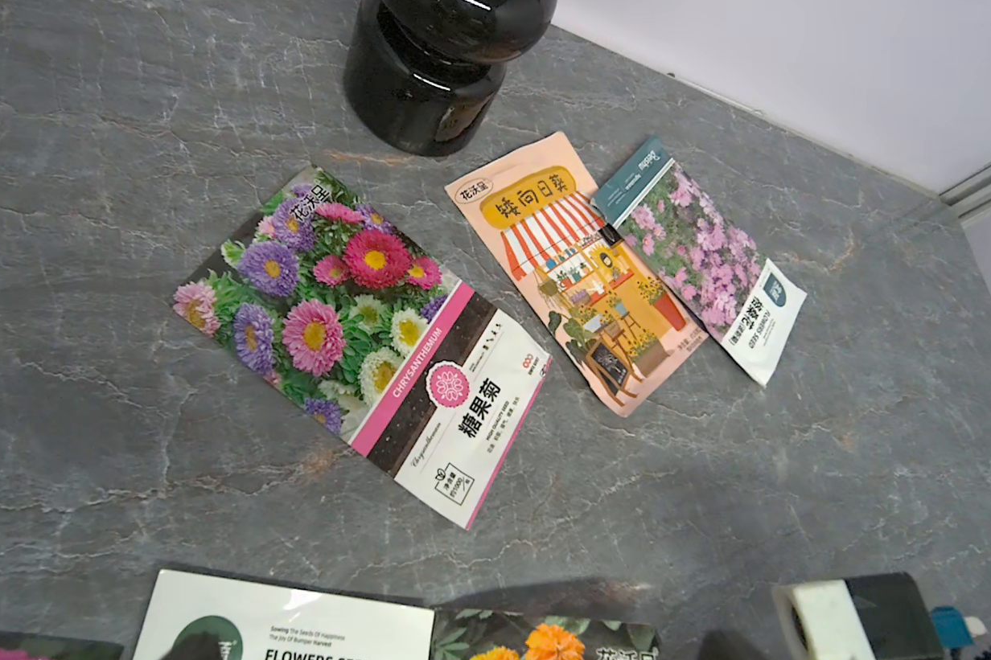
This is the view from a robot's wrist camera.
**What's the biggest dimension of the orange packet near (x=617, y=322)? (Unit: centimeters)**
17.3

**Which sits further from the lens, the lilac-flowered packet near (x=709, y=262) or the orange packet near (x=617, y=322)?**
lilac-flowered packet

